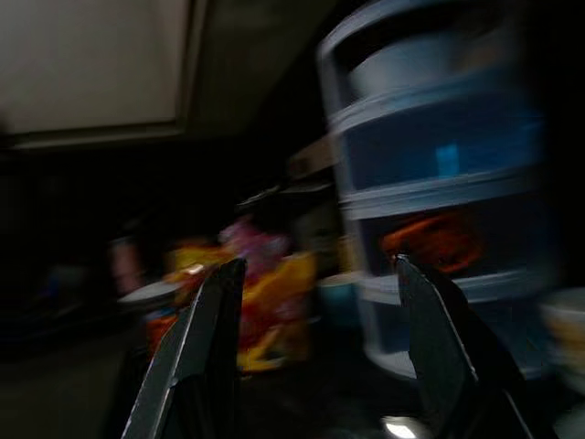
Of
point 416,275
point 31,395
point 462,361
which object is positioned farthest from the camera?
point 31,395

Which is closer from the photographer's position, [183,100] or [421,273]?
[421,273]

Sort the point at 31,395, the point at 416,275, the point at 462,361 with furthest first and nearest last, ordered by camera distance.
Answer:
the point at 31,395
the point at 416,275
the point at 462,361

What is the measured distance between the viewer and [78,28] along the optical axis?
0.847 metres

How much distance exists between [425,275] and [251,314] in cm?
45.3

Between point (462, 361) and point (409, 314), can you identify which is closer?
point (462, 361)

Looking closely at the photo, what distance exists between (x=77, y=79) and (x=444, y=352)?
3.838ft

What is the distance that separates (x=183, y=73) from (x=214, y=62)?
11.4 centimetres

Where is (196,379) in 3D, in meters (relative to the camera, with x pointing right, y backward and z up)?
(-0.017, -0.065, -0.029)

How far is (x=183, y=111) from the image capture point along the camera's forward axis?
43.33 inches

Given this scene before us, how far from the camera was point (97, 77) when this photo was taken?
39.29 inches

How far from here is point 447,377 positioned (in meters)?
0.074

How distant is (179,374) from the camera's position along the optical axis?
2.57 inches

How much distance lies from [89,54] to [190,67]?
0.903ft

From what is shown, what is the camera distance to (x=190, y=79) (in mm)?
902

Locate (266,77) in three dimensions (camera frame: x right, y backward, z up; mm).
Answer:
(-64, -935, 345)

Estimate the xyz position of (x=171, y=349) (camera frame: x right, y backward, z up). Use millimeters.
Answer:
(-23, -71, -26)

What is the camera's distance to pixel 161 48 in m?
0.909

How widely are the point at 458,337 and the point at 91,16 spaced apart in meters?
1.005

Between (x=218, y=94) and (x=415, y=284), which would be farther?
(x=218, y=94)

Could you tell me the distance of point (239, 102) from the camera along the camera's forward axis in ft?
3.501

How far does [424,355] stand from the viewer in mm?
87
